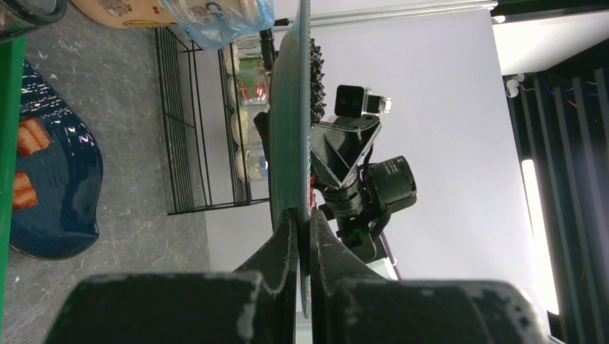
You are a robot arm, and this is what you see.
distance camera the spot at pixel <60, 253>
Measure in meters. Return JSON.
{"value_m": 0.310}
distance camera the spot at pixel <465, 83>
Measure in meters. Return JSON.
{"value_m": 0.931}
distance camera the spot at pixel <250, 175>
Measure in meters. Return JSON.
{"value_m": 0.660}
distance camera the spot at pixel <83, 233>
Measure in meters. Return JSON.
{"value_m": 0.347}
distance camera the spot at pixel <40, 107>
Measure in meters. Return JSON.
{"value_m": 0.315}
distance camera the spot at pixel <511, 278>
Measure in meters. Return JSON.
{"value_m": 0.909}
